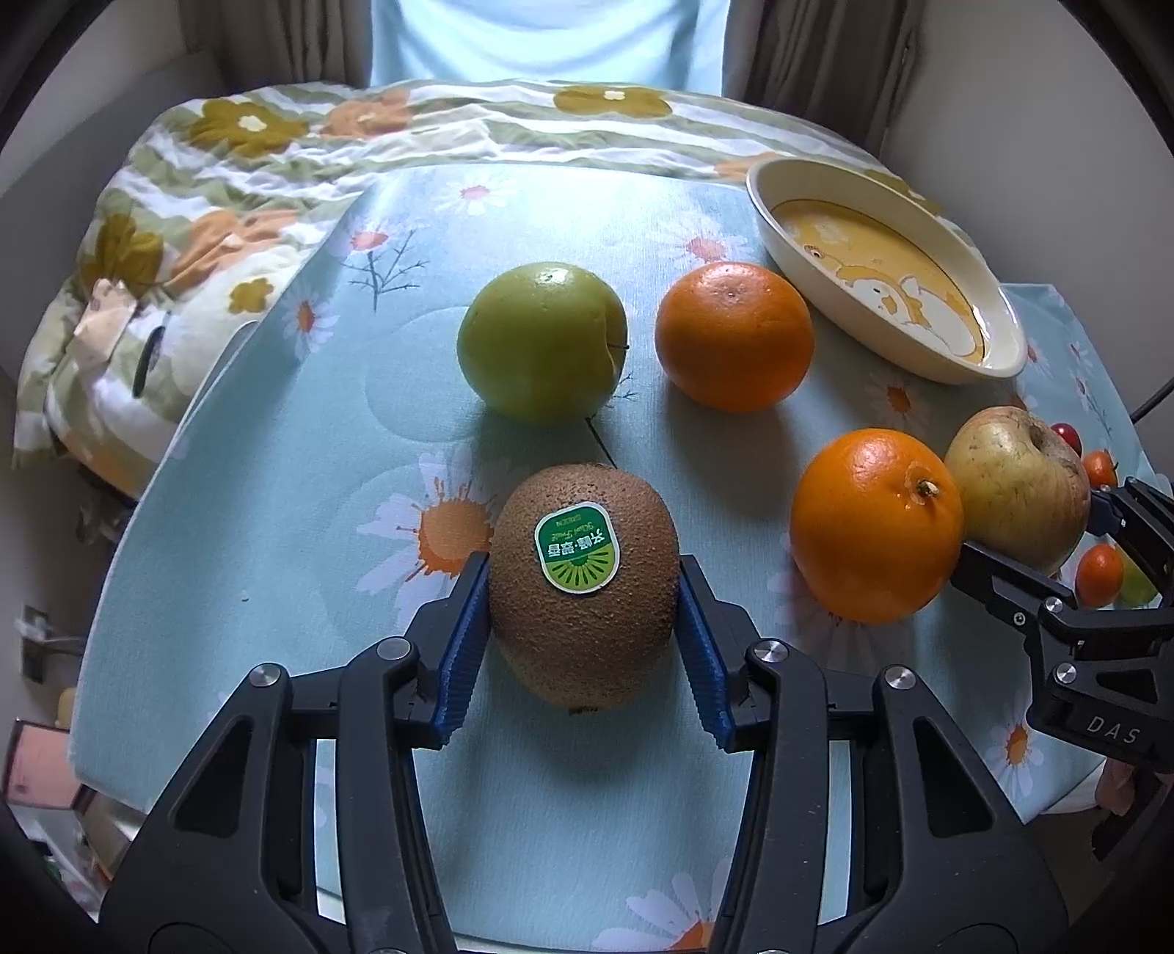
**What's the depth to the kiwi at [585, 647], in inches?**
~3.4 in

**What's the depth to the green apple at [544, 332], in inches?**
~4.8 in

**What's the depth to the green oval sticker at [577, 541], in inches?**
~3.7 in

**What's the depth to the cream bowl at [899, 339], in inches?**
~6.0 in

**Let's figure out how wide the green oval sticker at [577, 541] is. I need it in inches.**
~0.7 in

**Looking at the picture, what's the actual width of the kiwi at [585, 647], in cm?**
~4.3 cm

